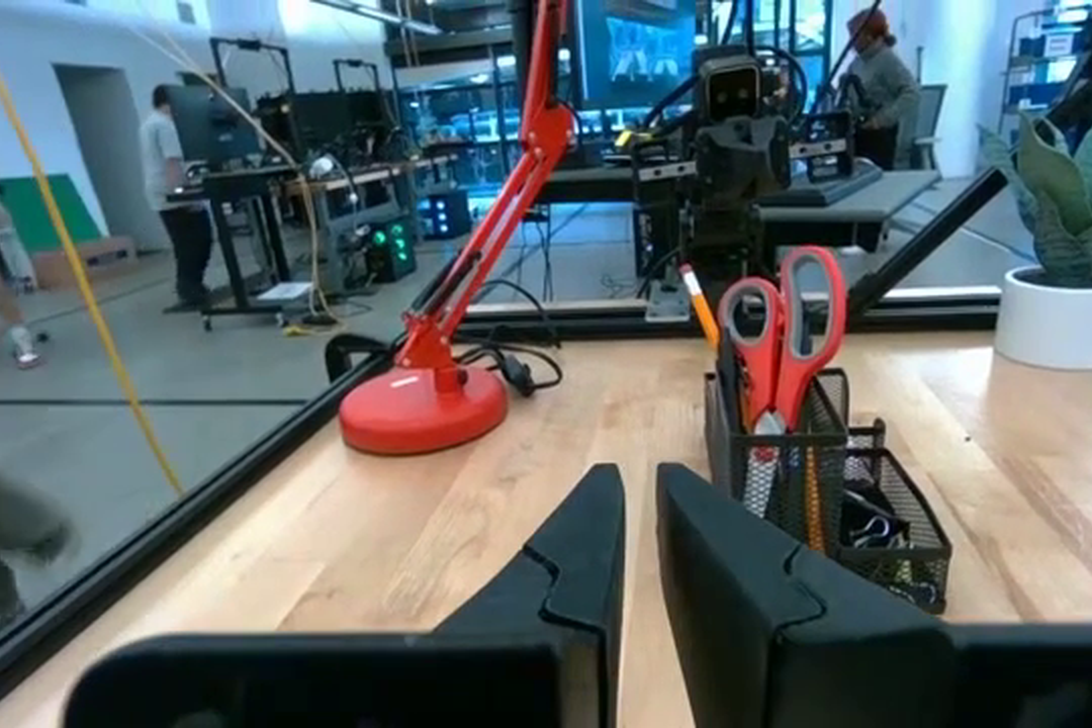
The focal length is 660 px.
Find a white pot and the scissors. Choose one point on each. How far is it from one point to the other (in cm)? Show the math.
White pot: pixel (1062, 324), depth ≈ 56.2 cm
Scissors: pixel (783, 367), depth ≈ 34.9 cm
Gap in the image plane ≈ 31.5 cm
Depth gap = 56.2 − 34.9 = 21.3 cm
Straight-line distance = √(gap in the image plane² + depth gap²) = √(31.5² + 21.3²) = 38.0 cm
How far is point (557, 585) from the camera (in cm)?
6.6
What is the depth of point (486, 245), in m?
0.569
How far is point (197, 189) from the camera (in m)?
3.676
